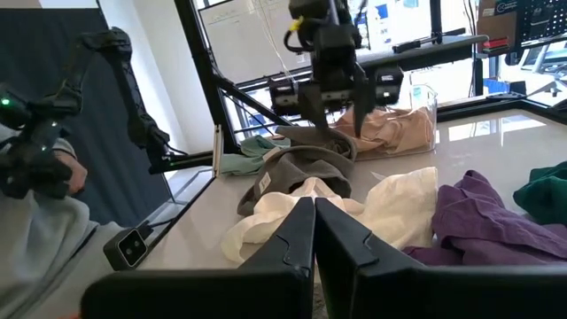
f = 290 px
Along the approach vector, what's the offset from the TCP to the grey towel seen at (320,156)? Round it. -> 0.36 m
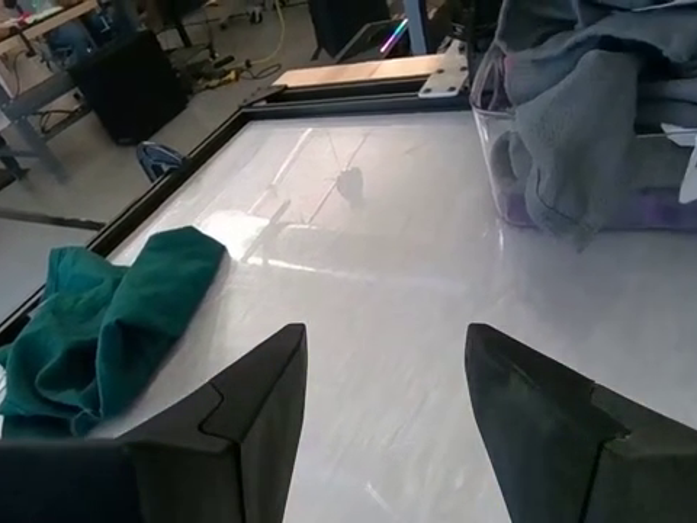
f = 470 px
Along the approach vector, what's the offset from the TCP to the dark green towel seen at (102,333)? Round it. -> 0.20 m
